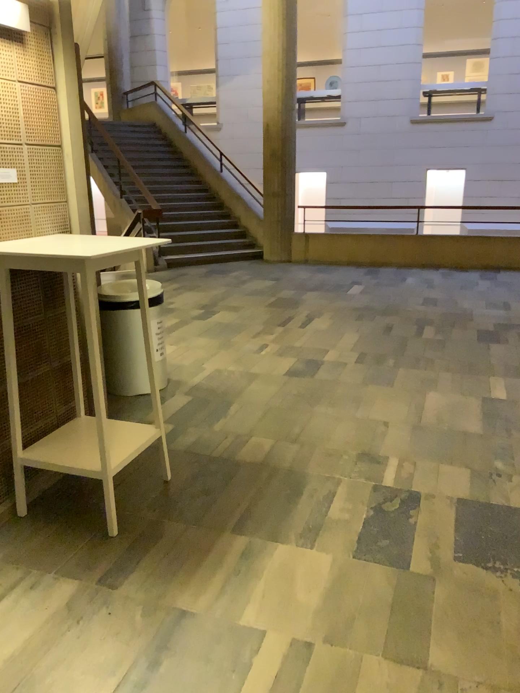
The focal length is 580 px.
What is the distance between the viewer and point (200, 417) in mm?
3578

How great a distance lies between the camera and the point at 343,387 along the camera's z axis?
159 inches

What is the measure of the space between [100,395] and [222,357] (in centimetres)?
241

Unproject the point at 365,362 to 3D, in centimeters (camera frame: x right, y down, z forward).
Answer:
(84, 19, 453)

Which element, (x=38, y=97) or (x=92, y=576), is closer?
(x=92, y=576)

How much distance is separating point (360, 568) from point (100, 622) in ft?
3.11

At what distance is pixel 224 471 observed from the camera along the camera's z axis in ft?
9.60

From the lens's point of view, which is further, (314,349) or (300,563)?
(314,349)

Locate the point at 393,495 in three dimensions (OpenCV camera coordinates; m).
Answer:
(0.62, 0.72, 2.66)

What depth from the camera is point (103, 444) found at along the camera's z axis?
2.38 meters

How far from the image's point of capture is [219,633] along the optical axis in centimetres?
187

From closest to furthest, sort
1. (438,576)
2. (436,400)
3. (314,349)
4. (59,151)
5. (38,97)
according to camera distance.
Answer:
(438,576) → (38,97) → (59,151) → (436,400) → (314,349)

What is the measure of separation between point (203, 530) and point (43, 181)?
5.56ft

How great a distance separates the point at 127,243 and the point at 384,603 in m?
1.72

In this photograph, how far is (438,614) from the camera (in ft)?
6.38

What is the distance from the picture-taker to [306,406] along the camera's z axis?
12.3 feet

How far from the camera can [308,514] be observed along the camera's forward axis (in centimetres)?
253

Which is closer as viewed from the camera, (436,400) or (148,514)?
(148,514)

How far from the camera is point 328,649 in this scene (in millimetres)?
1803

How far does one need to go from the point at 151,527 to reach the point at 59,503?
48 centimetres

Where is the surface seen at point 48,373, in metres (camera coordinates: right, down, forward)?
(-0.97, 0.16, 2.67)

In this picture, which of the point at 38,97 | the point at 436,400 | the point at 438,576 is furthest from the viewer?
the point at 436,400

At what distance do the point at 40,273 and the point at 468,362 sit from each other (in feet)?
10.5
